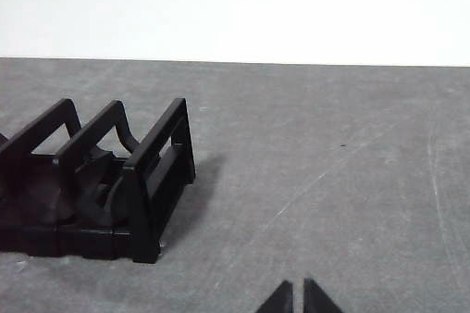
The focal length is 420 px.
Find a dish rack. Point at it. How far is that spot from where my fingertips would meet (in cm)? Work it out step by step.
Where the fingertips would meet: at (299, 294), depth ≈ 12.3 cm
Dish rack: at (95, 181), depth ≈ 34.0 cm
Ahead = object depth - fingertip depth = 34.0 - 12.3 = 21.7 cm
Right of the fingertips ≈ -16.4 cm
Down from the fingertips ≈ -4.0 cm
Total distance = √(ahead² + right² + down²) = √(21.7² + (-16.4)² + (-4.0)²) = 27.5 cm
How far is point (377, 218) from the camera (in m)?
0.344
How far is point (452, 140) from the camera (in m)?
0.467
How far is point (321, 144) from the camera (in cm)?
45.1
